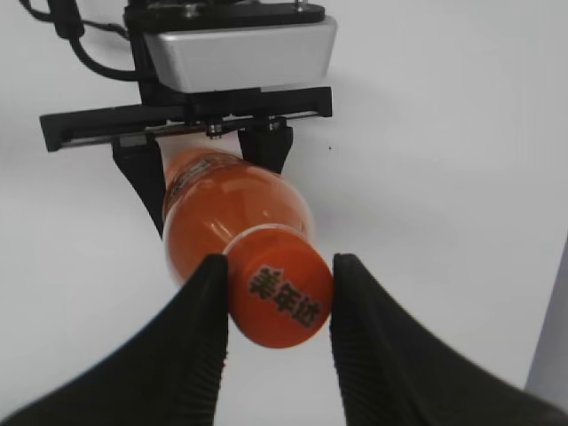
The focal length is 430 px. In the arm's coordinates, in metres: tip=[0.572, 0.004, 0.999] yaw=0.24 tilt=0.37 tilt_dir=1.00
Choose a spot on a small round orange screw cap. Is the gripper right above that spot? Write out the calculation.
Small round orange screw cap: at (281, 297)
Going straight down, the gripper lands at: (282, 287)
Gap right in the picture ≈ -0.002 m
Gap up in the picture ≈ 0.000 m
Picture right, in the arm's axes = (cos(yaw), sin(yaw)) = (cos(0.24), sin(0.24)) = (0.971, 0.238)
Picture up, in the arm's axes = (-sin(yaw), cos(yaw)) = (-0.238, 0.971)
Move = gap right · picture right + gap up · picture up = -0.002 · (0.971, 0.238) + 0.000 · (-0.238, 0.971) = (-0.002, 0.000) m
New position = tip + move = (0.572, 0.004) + (-0.002, 0.000) = (0.570, 0.004) m
Distance to move = √((-0.002)² + 0.000²) = 0.002 m
Lined up (within 0.02 m)? 0.002 < 0.02, so yes
